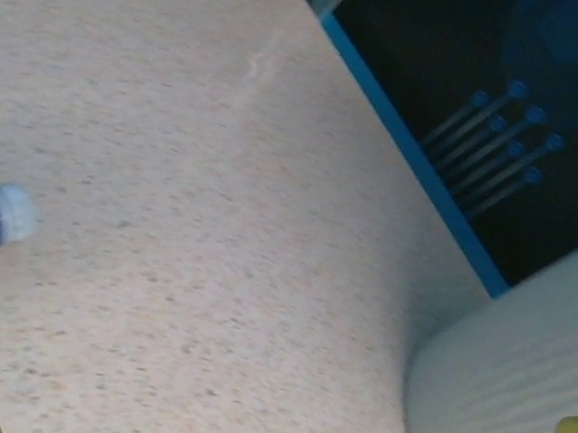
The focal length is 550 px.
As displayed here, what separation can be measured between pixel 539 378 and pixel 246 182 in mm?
268

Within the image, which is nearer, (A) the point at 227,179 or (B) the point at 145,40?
(A) the point at 227,179

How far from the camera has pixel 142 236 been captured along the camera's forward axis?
1.242ft

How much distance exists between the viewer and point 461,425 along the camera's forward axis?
39.2cm

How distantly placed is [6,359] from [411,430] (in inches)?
11.91

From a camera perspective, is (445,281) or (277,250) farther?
(445,281)

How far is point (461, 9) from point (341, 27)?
173 mm

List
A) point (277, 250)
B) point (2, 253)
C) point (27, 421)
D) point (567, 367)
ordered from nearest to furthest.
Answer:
point (27, 421) < point (2, 253) < point (567, 367) < point (277, 250)

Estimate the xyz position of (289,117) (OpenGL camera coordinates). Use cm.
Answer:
(-0.1, 10.1, -56.4)

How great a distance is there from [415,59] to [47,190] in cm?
51.5

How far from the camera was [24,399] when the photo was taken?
0.278 meters

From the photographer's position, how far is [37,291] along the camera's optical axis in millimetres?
312

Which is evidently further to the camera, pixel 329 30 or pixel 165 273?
pixel 329 30

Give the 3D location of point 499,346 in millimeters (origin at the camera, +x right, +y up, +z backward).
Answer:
(150, -93, -392)

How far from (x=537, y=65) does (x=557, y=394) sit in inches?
15.98

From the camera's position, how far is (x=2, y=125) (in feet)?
1.170

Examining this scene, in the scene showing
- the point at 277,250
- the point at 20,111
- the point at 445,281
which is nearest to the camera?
the point at 20,111

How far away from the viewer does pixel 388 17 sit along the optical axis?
0.726 meters

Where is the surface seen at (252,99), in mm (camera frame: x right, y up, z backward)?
(-37, 115, -544)

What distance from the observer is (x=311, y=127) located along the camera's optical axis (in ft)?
1.903

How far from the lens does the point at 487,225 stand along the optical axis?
0.682 metres

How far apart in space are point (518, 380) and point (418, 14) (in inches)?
19.37

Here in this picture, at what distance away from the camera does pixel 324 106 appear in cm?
61.8
